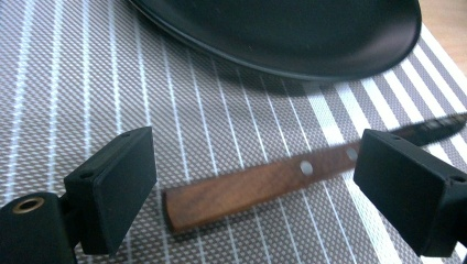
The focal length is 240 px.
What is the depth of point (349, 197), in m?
0.12
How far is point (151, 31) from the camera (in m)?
0.14
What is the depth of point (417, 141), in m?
0.14
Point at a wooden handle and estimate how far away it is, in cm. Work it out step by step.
Position in the image: (198, 202)
Endpoints: (259, 166), (267, 199)
Apparent size = sqrt((267 - 259)**2 + (199 - 166)**2) = 34 px
Physical size ~ 1.4 cm
Depth = focal length * physical size / apparent size = 240 * 1.4 / 34 = 9.9 cm
